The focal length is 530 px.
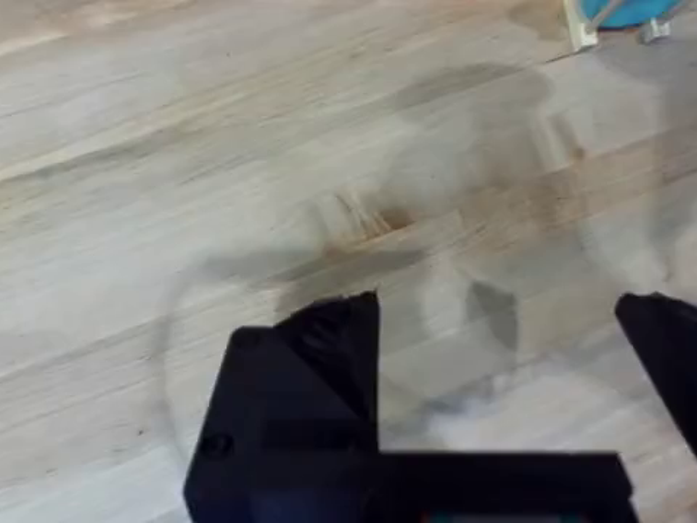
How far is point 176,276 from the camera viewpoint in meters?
0.417

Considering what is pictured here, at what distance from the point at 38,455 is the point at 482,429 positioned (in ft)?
1.108

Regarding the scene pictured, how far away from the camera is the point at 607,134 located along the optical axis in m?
0.447

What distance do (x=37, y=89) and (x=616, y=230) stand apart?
480mm

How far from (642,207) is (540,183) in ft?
0.307

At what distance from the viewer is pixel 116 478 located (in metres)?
0.404

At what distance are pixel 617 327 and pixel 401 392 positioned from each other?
0.193m

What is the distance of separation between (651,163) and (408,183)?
216mm

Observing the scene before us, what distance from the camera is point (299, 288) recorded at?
1.385 feet

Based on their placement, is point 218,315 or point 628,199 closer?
point 218,315

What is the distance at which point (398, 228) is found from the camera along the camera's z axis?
0.430m

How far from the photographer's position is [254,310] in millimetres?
419

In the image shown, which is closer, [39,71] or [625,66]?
[39,71]

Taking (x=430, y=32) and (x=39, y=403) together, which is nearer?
(x=39, y=403)

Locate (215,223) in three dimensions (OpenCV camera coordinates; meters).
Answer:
(-0.104, -0.030, 0.422)

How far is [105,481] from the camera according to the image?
0.403 metres

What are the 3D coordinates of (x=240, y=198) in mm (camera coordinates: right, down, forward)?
(-85, -50, 424)

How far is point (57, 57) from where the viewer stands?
423mm

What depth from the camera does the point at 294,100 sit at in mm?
432

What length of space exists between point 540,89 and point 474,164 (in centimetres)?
9.0

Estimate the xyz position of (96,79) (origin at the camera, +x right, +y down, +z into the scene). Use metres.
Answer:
(-0.195, -0.141, 0.424)
